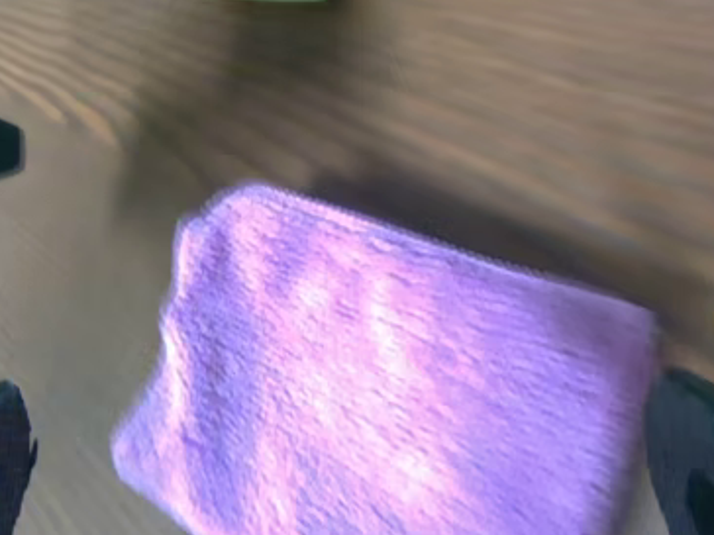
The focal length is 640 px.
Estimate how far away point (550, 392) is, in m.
0.166
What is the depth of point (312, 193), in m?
0.276
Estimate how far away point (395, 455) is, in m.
0.180
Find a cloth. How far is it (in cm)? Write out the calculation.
Position in the image: (395, 398)
Endpoints: (163, 342), (624, 488)
Size in pixels = √((624 − 163)² + (488 − 342)²) = 484 px
True size ≈ 14.5 cm
Depth = focal length × true size / size in pixels = 640 × 14.5 / 484 = 19.2 cm
